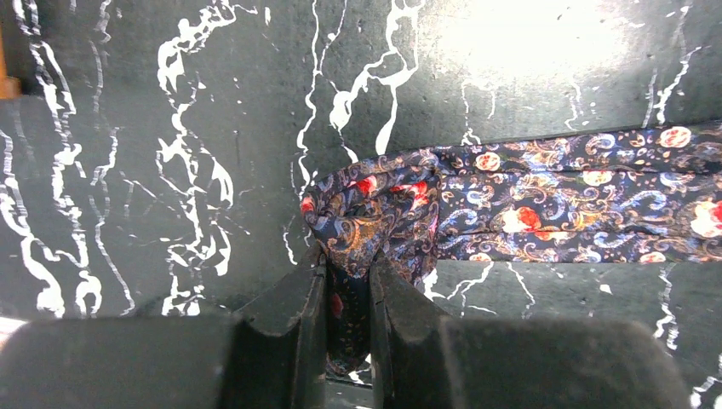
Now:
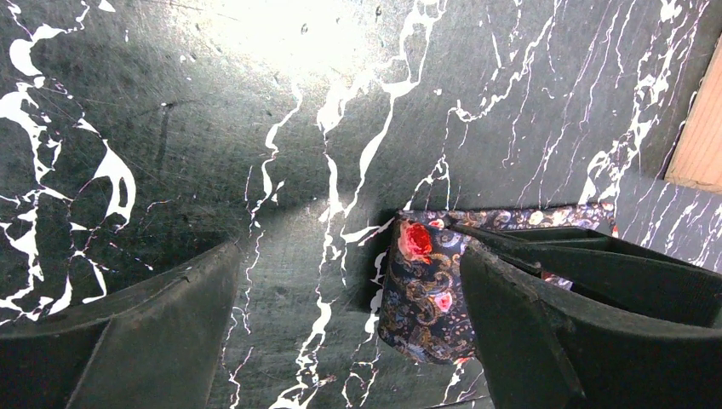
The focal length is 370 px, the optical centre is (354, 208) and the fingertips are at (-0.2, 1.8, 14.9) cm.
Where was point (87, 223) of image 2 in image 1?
[214, 205]
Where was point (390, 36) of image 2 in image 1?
[376, 38]
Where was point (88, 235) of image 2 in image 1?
[215, 212]
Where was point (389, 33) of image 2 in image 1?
[375, 36]
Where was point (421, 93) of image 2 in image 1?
[423, 76]
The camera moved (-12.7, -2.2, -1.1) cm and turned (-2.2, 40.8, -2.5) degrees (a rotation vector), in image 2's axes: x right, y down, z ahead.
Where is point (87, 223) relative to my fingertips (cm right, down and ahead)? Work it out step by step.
Match in image 1: (214, 205)
Lens distortion: small
Corrected for the turn = (214, 205) rotated by (2.2, -40.8, 2.5) degrees = (-328, 158)
Parallax in x = -328 - 87 = -415 px
Pixels from centre = -328 - 354 = -682 px
Depth = (focal length * move right - pixels from centre * move ahead) / parallax = (370 * (-12.7) - (-682) * (-1.1)) / (-415) = (-4699 - 750.2) / (-415) = -5449.2 / (-415) = 13.1 cm
Right of the camera ≈ -9.6 cm
Down from the camera ≈ 0.6 cm
Offset = (right, down, depth) - fingertips = (-9.6, 0.6, 13.1) - (-0.2, 1.8, 14.9) = (-9.4, -1.2, -1.8) cm
Between the fingers? no
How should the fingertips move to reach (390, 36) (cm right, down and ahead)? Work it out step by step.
Match in image 1: (376, 38)
Lens distortion: small
Corrected for the turn = (376, 38) rotated by (2.2, -40.8, 2.5) degrees = (80, -31)
Parallax in x = 80 - 390 = -310 px
Pixels from centre = 80 - 354 = -274 px
Depth = (focal length * move right - pixels from centre * move ahead) / parallax = (370 * (-12.7) - (-274) * (-1.1)) / (-310) = (-4699 - 301.4) / (-310) = -5000.4 / (-310) = 16.1 cm
Right of the camera = (x - centre x) * depth / focal length = (390 - 354) * 16.1 / 370 = 1.6 cm
Down from the camera = (y - centre y) * depth / focal length = (36 - 208) * 16.1 / 370 = -7.5 cm
Offset = (right, down, depth) - fingertips = (1.6, -7.5, 16.1) - (-0.2, 1.8, 14.9) = (1.8, -9.3, 1.2) cm
Between the fingers? no
